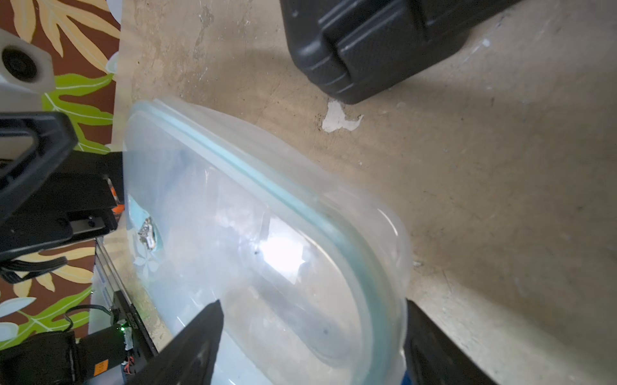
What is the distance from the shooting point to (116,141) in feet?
1.545

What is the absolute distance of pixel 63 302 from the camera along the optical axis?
1.816 feet

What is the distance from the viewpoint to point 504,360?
0.104m

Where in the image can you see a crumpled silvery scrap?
[147,233]

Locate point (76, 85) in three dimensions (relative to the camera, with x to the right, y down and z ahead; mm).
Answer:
(-497, -213, 465)

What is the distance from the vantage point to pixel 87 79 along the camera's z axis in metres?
0.475

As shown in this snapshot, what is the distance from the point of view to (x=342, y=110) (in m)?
0.153

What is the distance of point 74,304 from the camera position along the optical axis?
0.572 m

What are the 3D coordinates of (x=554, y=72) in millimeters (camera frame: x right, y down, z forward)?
(108, -48, 94)

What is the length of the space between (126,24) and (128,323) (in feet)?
1.760

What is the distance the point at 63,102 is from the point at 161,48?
0.321 metres

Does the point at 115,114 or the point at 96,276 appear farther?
the point at 96,276

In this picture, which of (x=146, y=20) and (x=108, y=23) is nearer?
(x=146, y=20)

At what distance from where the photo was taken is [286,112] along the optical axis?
184 millimetres

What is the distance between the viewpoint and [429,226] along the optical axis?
0.401ft

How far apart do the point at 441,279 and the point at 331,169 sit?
9.2 cm

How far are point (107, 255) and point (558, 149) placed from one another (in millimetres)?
736

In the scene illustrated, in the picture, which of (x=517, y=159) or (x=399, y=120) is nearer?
(x=517, y=159)
